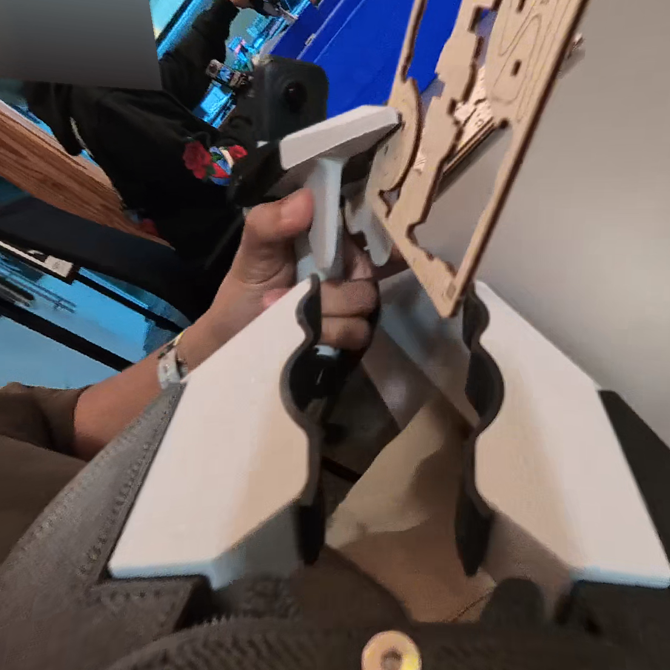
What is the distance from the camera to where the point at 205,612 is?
66mm

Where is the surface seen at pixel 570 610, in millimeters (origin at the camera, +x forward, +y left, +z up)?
(62, -32, -36)

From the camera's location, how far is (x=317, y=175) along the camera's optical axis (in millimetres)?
209

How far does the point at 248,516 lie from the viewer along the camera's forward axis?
7.1 cm

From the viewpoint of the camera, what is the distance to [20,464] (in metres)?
0.259

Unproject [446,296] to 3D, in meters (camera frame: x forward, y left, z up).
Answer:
(0.136, -0.033, 0.011)

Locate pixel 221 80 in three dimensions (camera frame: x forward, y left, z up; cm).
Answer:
(138.8, 29.8, 70.9)

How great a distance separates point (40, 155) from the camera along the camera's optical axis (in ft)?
5.523

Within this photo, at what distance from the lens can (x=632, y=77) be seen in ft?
0.797

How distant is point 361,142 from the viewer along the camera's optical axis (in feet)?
0.601

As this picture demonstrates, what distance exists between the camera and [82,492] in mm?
77

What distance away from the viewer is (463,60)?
0.132m

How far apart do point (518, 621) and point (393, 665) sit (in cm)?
1.5
